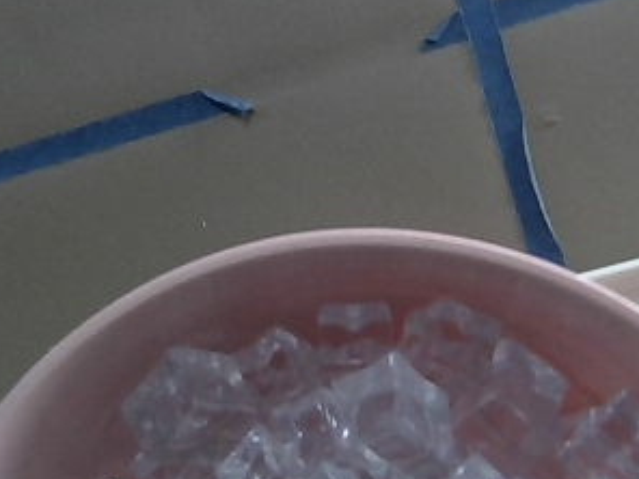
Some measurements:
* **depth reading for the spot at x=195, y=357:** 25 cm
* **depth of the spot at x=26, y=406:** 22 cm
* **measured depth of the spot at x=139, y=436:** 25 cm
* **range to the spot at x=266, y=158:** 32 cm
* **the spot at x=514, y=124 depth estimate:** 31 cm
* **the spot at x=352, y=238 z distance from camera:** 21 cm
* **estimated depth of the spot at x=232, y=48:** 32 cm
